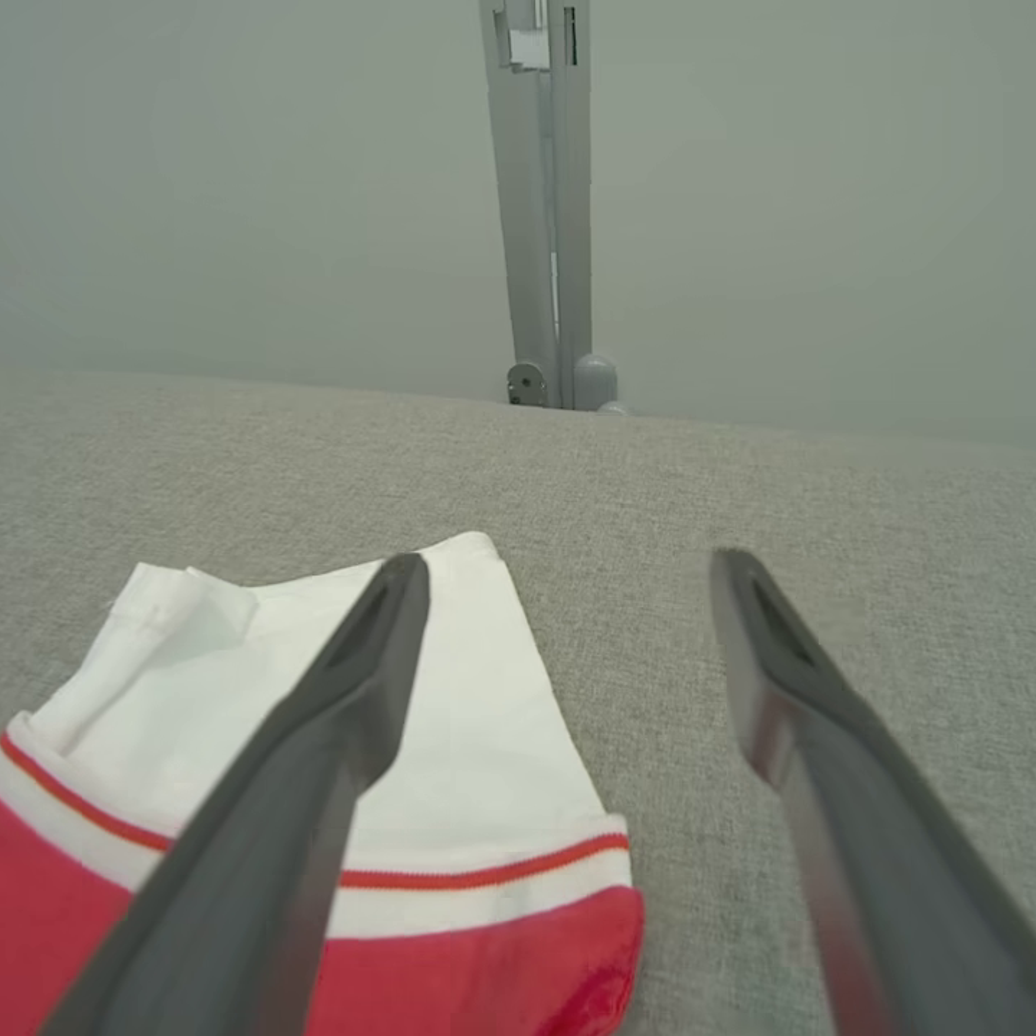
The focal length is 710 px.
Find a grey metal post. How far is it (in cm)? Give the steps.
Position in the image: (533, 202)
Endpoints: (499, 208), (590, 201)
Size in the image = sqrt((590 - 499)**2 + (208 - 201)**2) = 91 px
Actual size ~ 7.2 cm
Depth = focal length * actual size / size in the image = 710 * 7.2 / 91 = 56.2 cm
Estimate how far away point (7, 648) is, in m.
0.222
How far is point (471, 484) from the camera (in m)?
0.288
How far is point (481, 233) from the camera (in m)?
0.585
